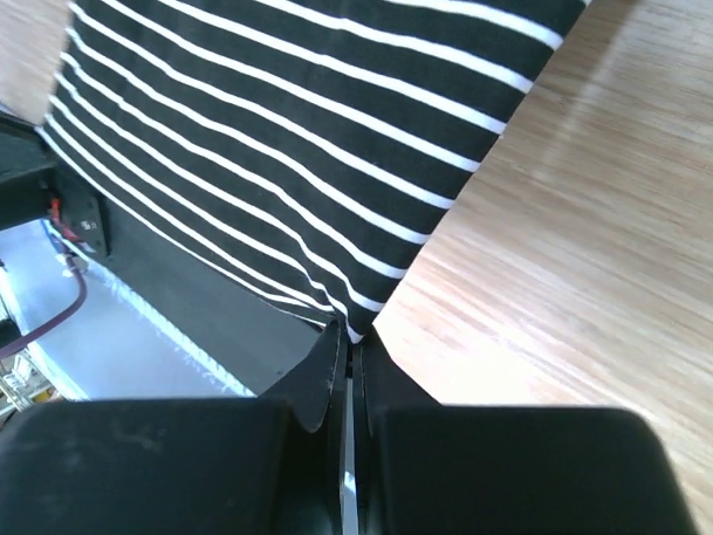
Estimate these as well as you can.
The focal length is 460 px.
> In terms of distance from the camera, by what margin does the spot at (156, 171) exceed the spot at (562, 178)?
I'd say 67 mm.
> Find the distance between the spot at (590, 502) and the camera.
Somewhere near 30 mm.
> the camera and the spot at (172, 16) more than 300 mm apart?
no
